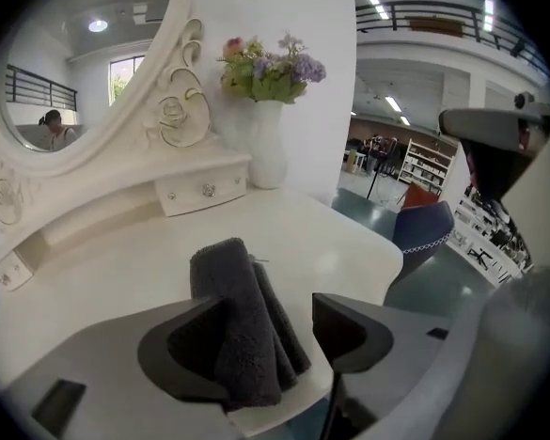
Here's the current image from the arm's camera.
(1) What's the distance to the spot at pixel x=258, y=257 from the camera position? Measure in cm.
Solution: The estimated depth of the spot at pixel x=258, y=257 from the camera is 17.5 centimetres.
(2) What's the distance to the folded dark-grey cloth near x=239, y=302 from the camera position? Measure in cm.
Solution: The estimated depth of the folded dark-grey cloth near x=239, y=302 from the camera is 8.2 centimetres.
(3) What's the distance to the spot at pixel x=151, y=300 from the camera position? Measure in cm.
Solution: The estimated depth of the spot at pixel x=151, y=300 from the camera is 10.8 centimetres.
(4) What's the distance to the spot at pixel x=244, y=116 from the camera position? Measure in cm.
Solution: The estimated depth of the spot at pixel x=244, y=116 from the camera is 33.2 centimetres.
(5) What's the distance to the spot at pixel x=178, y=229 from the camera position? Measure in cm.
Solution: The estimated depth of the spot at pixel x=178, y=229 from the camera is 20.4 centimetres.
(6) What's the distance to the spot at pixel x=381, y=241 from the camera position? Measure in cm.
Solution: The estimated depth of the spot at pixel x=381, y=241 from the camera is 21.1 centimetres.
